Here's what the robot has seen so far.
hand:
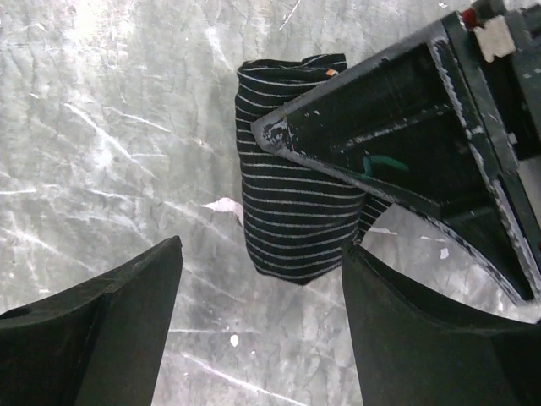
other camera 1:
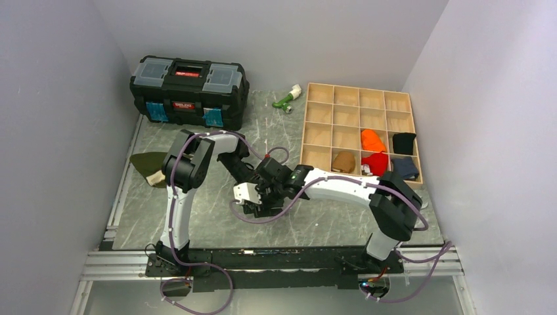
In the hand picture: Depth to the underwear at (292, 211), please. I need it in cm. 16.2 centimetres.
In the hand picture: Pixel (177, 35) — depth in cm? 17.3 centimetres.
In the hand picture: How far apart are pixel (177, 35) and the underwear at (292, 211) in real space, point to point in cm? 10.0 centimetres.
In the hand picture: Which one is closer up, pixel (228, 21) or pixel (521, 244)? Pixel (521, 244).
